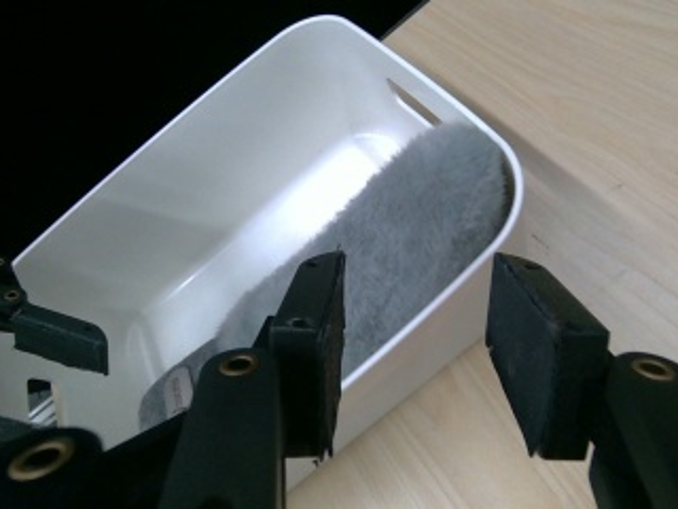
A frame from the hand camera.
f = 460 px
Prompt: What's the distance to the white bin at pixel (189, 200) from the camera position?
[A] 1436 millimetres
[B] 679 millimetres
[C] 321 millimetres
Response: [C] 321 millimetres

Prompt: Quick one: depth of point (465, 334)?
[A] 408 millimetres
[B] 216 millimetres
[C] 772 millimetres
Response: [B] 216 millimetres

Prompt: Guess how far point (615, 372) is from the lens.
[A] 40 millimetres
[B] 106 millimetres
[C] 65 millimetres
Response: [C] 65 millimetres

